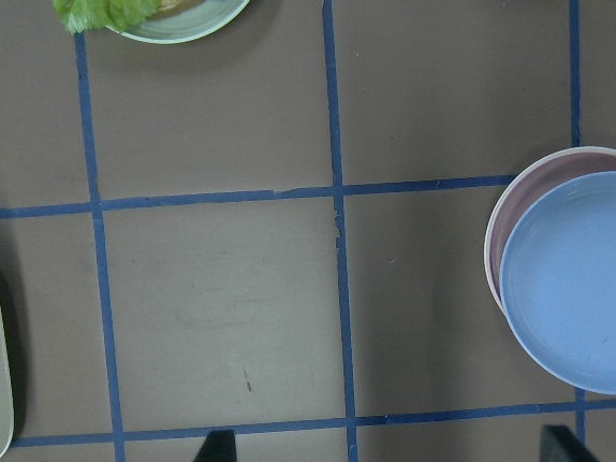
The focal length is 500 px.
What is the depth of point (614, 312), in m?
0.511
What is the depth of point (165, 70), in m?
0.489
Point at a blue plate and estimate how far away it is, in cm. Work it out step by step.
Pixel: (595, 260)
Endpoints: (593, 174), (593, 390)
Size in the image = 390 - 174 = 216 px
Physical size ≈ 21.1 cm
Distance from the camera = focal length · physical size / size in the image = 500 · 21.1 / 216 = 48.8 cm
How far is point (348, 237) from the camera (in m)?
0.506
